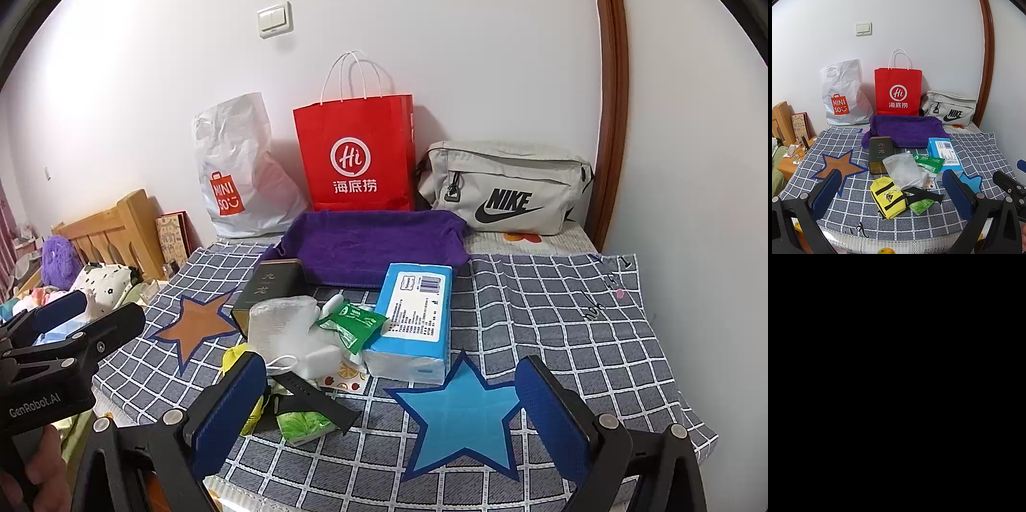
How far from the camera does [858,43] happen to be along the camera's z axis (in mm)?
520

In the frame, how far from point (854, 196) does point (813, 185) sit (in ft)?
0.47

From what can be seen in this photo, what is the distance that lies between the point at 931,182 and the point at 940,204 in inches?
3.02

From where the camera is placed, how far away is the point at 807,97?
63.5cm

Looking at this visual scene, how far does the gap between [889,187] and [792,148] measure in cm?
78.4

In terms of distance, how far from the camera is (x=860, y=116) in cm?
56.8

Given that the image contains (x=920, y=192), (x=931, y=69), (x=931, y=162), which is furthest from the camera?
(x=931, y=69)

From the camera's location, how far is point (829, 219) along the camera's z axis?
193 mm

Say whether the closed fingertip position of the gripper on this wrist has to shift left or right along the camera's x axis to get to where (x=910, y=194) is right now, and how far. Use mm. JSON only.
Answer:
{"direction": "right", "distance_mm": 39}

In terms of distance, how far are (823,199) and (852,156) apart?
0.36 meters

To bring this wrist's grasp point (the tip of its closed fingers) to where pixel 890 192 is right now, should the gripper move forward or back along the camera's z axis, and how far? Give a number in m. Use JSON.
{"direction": "forward", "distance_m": 0.138}

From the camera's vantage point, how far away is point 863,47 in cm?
53.6

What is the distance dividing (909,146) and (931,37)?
0.61m

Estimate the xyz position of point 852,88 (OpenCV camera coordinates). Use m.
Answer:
(-0.199, -0.166, 0.474)

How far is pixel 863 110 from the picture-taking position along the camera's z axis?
0.56 meters

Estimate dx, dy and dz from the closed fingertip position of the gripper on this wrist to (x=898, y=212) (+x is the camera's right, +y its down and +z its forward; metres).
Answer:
(0.010, 0.154, 0.101)

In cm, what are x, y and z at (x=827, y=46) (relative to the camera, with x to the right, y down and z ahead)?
(-40.3, -48.9, 49.4)

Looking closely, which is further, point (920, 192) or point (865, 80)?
point (865, 80)

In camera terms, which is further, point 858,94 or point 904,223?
point 858,94

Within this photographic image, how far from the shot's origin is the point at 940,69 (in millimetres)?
631

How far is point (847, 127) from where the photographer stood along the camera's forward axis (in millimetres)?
568

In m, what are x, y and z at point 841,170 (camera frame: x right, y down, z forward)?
(-0.186, 0.141, 0.344)

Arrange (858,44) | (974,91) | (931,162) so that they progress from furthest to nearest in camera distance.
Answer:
(974,91), (858,44), (931,162)

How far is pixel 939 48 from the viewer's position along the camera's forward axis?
1.851 feet

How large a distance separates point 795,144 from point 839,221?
2.653 feet

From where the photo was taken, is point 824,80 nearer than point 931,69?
Yes

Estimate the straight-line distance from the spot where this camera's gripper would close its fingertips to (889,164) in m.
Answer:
0.19
